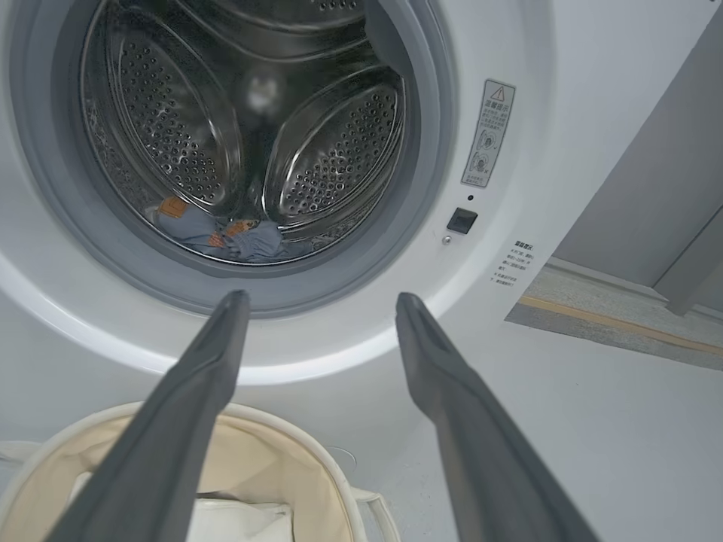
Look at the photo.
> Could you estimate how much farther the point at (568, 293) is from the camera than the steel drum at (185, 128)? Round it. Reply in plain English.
31 inches behind.
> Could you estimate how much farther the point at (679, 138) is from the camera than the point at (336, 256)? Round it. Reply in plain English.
38 inches behind.
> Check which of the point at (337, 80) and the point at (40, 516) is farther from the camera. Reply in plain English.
The point at (337, 80) is farther.
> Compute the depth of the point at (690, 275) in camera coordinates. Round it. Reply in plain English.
Close to 64 inches.
